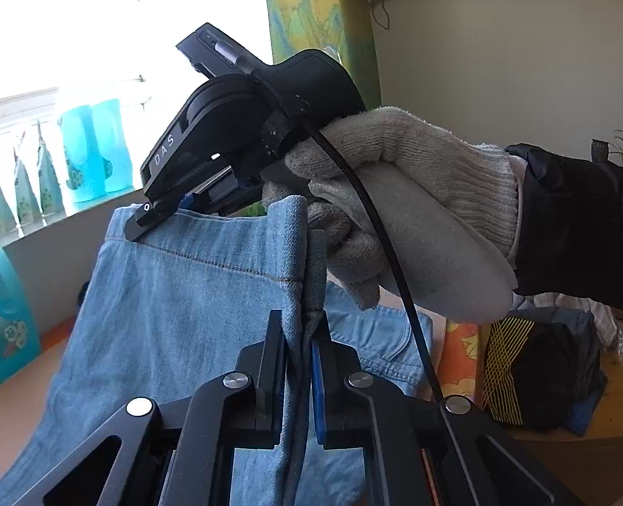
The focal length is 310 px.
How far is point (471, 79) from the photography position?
1739mm

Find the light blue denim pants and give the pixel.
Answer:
[182,308]

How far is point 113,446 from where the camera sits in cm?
5.3

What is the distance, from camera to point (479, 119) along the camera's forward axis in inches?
72.58

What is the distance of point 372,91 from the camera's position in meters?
1.821

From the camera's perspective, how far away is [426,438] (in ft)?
0.212

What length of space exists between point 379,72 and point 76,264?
2.220 meters

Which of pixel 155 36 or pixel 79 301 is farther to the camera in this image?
pixel 155 36

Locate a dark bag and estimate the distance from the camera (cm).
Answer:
(543,369), 41.4 cm

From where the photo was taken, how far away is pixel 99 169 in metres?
0.547

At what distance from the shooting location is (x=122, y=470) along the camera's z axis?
4.4 cm

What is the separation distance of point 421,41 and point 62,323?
2438 mm

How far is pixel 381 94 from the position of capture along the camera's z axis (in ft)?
6.663

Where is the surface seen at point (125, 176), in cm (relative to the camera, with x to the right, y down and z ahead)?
(-41.3, -16.7, 59.1)

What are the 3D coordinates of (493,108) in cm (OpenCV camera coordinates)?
(129.8, -99.5, 176.9)

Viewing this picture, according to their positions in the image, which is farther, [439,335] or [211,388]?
[439,335]

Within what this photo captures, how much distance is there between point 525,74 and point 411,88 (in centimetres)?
88.9

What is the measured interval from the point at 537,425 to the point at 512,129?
2102mm

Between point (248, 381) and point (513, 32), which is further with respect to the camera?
point (513, 32)
